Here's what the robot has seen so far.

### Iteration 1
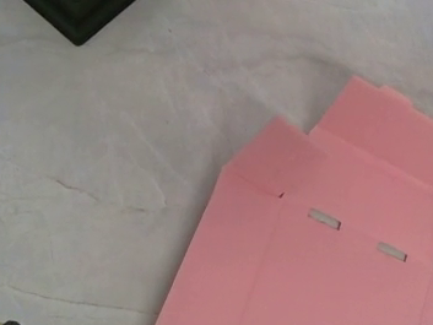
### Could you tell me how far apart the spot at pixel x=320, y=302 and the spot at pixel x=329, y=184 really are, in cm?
around 6.6cm

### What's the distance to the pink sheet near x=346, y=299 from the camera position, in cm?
around 25.7cm

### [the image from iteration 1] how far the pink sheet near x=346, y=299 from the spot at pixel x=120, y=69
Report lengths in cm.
around 17.6cm


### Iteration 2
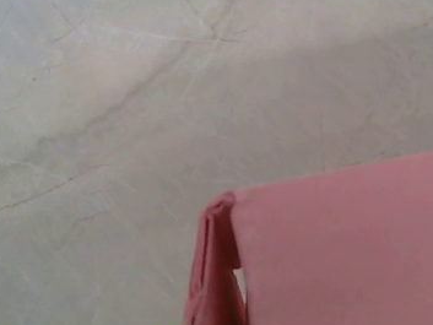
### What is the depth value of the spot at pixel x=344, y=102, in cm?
around 15.6cm

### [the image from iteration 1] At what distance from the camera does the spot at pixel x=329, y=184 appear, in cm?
around 27.6cm

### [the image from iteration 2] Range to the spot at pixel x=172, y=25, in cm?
around 17.5cm

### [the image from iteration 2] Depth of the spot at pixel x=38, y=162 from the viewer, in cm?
around 16.4cm

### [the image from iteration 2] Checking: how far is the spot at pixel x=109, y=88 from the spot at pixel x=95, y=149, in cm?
around 2.3cm

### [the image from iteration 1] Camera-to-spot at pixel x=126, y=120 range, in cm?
around 25.8cm

